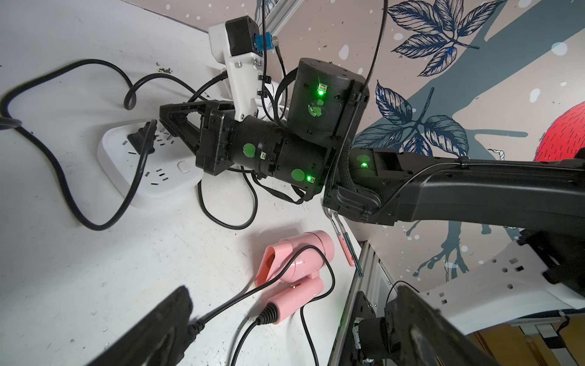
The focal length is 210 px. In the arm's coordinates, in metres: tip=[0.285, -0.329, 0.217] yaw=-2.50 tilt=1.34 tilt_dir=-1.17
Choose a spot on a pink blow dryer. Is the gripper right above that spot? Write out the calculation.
Pink blow dryer: pixel (301, 275)
Going straight down, the gripper lands at: (141, 345)
Gap right in the image: about 0.185 m
Gap up in the image: about 0.099 m
Image right, in the arm's axes = (cos(yaw), sin(yaw)) = (cos(-2.50), sin(-2.50)) = (-0.801, -0.598)
Image up, in the arm's axes = (-sin(yaw), cos(yaw)) = (0.598, -0.801)
Move = gap right * image right + gap up * image up = 0.185 * (-0.801, -0.598) + 0.099 * (0.598, -0.801) = (-0.089, -0.190) m
Goal = tip + move = (0.285, -0.329) + (-0.089, -0.190) = (0.196, -0.519) m
Length of the move = sqrt((-0.089)^2 + (-0.190)^2) = 0.210 m
Lined up (within 0.02 m)? 0.210 >= 0.02, so no
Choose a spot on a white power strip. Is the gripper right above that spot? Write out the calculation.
White power strip: pixel (173, 174)
Going straight down, the gripper lands at: (141, 345)
Gap right in the image: about -0.047 m, after correcting for the viewing angle (in raw pixels, the point is right of the landing spot)
Gap up in the image: about 0.159 m
Image right, in the arm's axes = (cos(yaw), sin(yaw)) = (cos(-2.50), sin(-2.50)) = (-0.801, -0.598)
Image up, in the arm's axes = (-sin(yaw), cos(yaw)) = (0.598, -0.801)
Move = gap right * image right + gap up * image up = -0.047 * (-0.801, -0.598) + 0.159 * (0.598, -0.801) = (0.133, -0.099) m
Goal = tip + move = (0.285, -0.329) + (0.133, -0.099) = (0.418, -0.428) m
Length of the move = sqrt(0.133^2 + (-0.099)^2) = 0.166 m
Lined up (within 0.02 m)? 0.166 >= 0.02, so no
